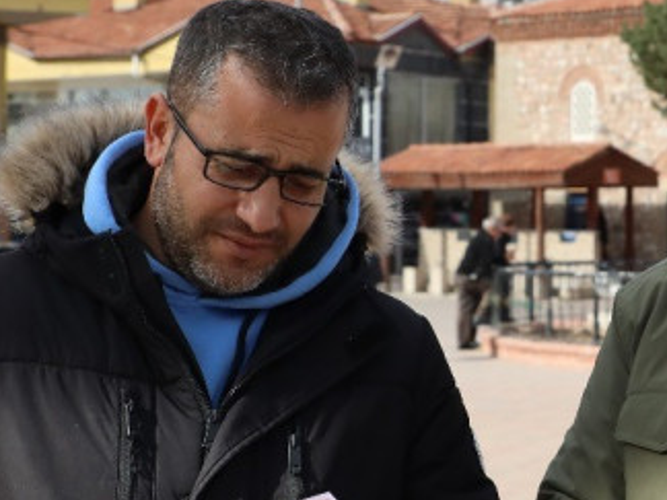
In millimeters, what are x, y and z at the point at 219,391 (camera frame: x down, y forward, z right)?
(238, 3035, -191)

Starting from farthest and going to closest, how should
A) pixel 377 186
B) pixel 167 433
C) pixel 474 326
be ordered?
pixel 474 326, pixel 377 186, pixel 167 433

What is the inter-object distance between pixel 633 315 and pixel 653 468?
0.96 ft

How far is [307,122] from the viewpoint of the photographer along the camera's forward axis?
311 cm

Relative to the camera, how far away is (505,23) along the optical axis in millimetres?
51006

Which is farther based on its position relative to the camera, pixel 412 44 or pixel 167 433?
pixel 412 44

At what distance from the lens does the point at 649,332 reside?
303 cm

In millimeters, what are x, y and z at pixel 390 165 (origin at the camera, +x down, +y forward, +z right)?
(-2069, 44590, 1391)

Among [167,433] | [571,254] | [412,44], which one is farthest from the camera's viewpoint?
[412,44]

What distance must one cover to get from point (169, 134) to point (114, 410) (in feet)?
1.78

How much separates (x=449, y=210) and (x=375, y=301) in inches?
1785

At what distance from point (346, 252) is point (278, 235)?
14cm

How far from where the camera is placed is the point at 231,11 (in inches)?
126

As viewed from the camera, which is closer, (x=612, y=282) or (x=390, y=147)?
(x=612, y=282)

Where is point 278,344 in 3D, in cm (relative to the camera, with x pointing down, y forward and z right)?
(16, 299, -9)

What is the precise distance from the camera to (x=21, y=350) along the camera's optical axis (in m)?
3.02

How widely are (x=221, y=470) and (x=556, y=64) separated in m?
48.0

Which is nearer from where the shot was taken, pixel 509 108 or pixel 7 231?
pixel 7 231

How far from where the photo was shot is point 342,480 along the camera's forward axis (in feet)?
9.81

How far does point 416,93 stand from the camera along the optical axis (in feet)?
168

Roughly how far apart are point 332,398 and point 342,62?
593mm

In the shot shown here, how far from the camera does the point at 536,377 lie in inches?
762

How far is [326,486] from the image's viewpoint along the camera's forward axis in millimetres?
2967
